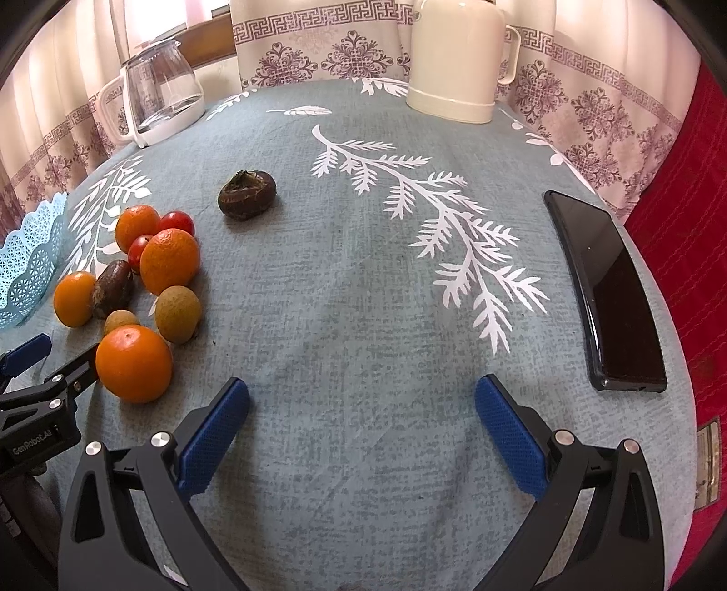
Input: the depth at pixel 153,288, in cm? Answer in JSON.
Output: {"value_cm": 12.3}
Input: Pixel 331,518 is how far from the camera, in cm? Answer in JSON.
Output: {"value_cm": 7.8}
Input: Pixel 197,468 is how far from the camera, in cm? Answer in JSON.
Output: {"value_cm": 6.1}
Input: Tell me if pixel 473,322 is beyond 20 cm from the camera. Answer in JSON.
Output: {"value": false}
